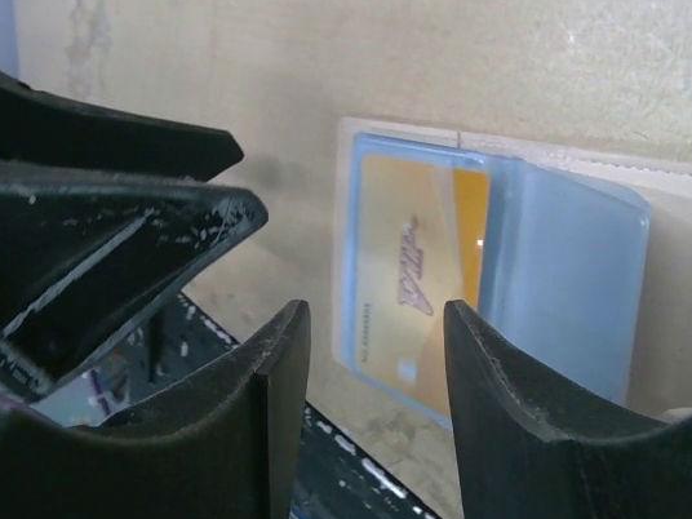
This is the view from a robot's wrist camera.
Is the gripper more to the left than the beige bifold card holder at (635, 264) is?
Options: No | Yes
Yes
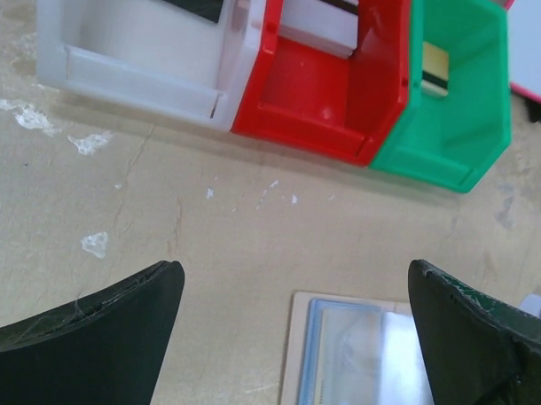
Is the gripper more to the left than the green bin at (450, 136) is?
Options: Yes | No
Yes
